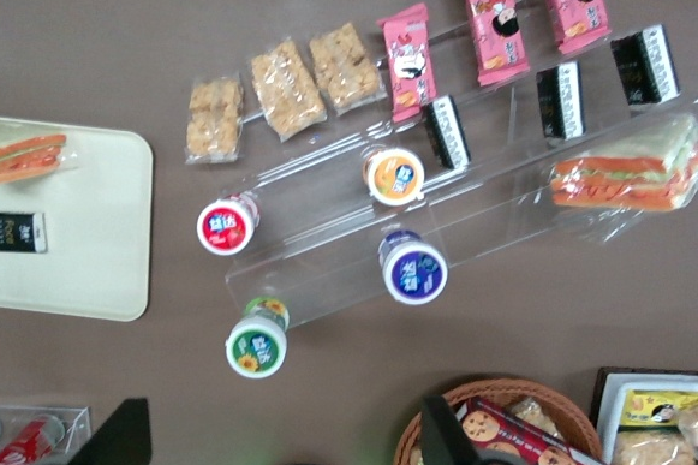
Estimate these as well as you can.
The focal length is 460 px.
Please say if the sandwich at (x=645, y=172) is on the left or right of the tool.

Looks like right.

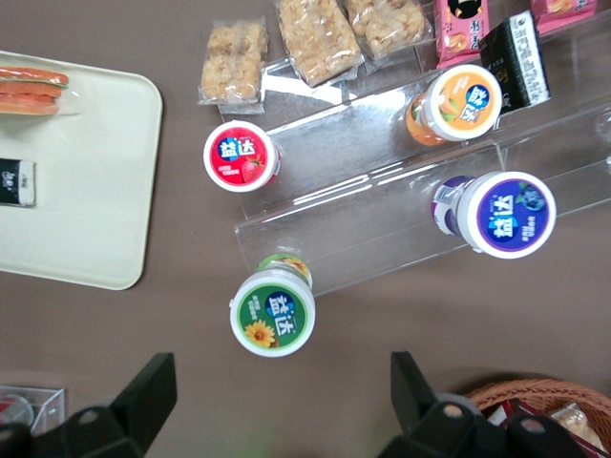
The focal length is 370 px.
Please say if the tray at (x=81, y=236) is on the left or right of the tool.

Looks like left.

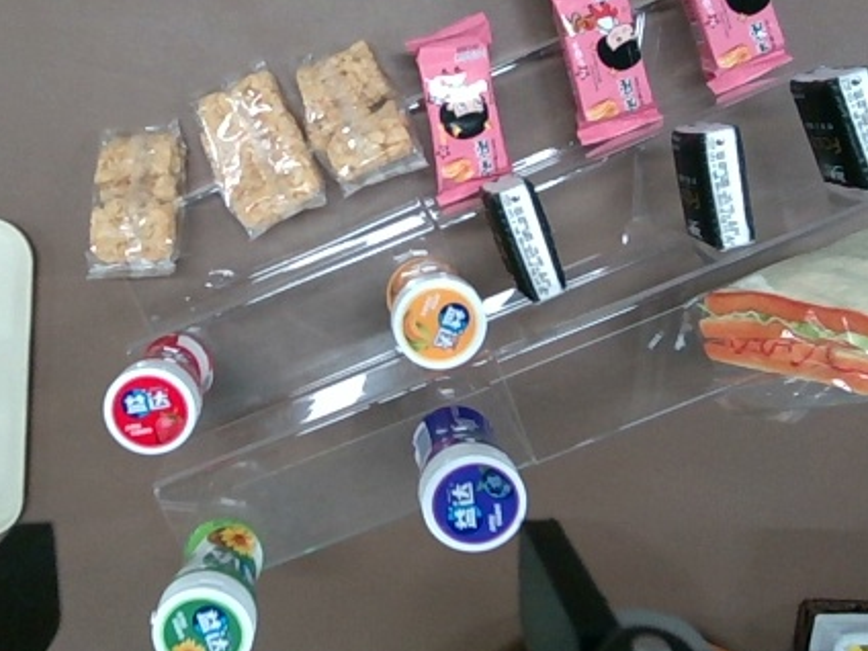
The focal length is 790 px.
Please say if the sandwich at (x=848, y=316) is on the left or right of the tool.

Looks like right.

